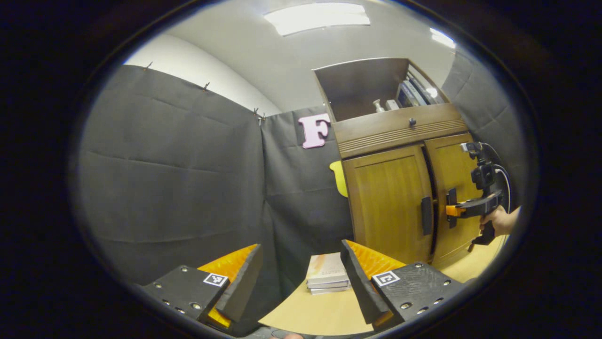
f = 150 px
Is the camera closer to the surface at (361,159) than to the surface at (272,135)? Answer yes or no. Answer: Yes
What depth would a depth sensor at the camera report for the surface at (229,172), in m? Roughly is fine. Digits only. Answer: 0.69
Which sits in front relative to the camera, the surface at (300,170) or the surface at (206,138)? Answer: surface at (206,138)
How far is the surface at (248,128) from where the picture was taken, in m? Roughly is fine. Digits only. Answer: 0.90
